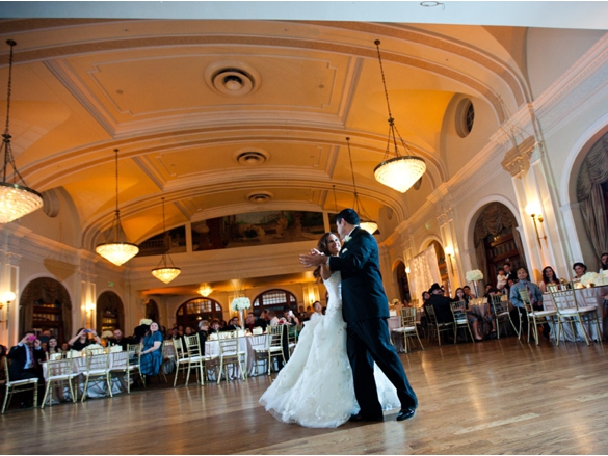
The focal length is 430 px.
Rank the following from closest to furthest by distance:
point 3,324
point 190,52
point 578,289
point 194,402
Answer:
point 194,402
point 578,289
point 190,52
point 3,324

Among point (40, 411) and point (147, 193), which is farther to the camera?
point (147, 193)

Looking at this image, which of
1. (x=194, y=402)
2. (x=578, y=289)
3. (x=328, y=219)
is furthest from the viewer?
(x=328, y=219)

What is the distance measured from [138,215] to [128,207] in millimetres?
1681

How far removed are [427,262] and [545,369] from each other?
9.68 m

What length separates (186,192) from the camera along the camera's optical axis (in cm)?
1409

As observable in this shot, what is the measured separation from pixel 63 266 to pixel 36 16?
1140 cm

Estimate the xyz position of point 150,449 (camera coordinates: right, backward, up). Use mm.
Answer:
(-955, -2651, -1373)

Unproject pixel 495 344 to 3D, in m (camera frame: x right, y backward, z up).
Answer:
(3.18, -7.12, -1.93)

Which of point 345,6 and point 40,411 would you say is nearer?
point 345,6

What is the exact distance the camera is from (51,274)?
1228cm

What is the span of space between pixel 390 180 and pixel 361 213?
992 cm

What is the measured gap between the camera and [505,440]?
1976mm

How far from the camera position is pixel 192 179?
1350cm

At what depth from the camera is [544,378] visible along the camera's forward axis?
3.37m

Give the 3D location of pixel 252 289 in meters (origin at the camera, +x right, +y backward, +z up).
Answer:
(-2.59, -21.32, -3.06)

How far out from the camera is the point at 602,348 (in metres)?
4.77

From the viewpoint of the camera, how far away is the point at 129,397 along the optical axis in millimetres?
6209

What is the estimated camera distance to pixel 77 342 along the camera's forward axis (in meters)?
8.06

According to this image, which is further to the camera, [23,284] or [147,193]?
[147,193]

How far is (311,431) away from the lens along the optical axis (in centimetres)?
255

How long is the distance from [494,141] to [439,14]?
17.5ft

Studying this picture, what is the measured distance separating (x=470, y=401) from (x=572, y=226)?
5.26 metres
